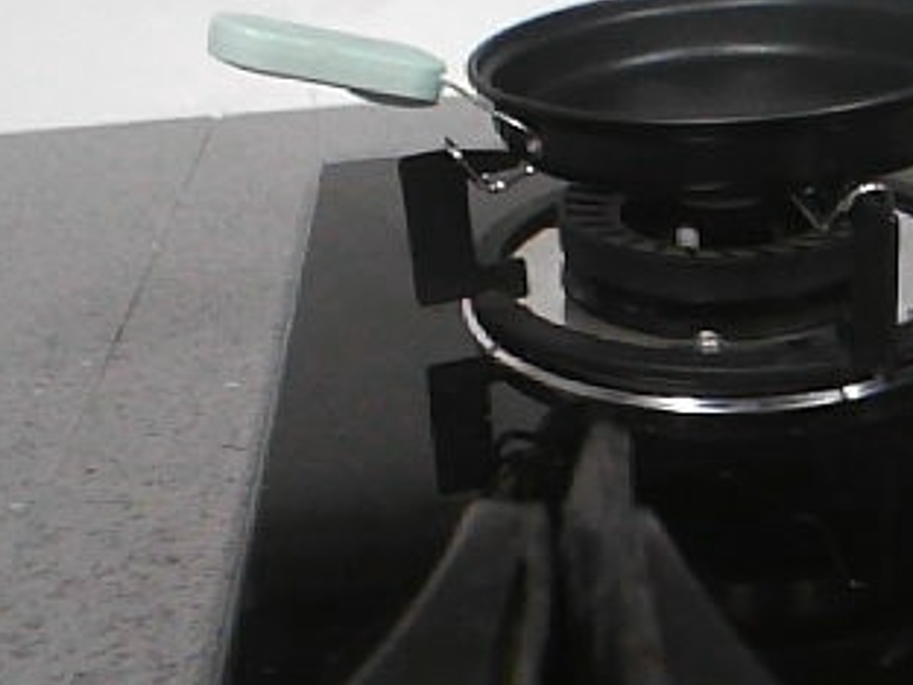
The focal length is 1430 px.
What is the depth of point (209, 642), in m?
0.337
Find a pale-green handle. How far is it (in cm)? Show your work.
Position in the image: (381, 68)
Edges: (208, 34), (440, 82)
Apparent size = sqrt((440 - 208)**2 + (82 - 34)**2) = 237 px
Actual size ~ 6.2 cm
Distance from the camera = focal length * actual size / apparent size = 1430 * 6.2 / 237 = 37.4 cm
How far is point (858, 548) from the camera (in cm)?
34.7
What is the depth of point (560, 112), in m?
0.389
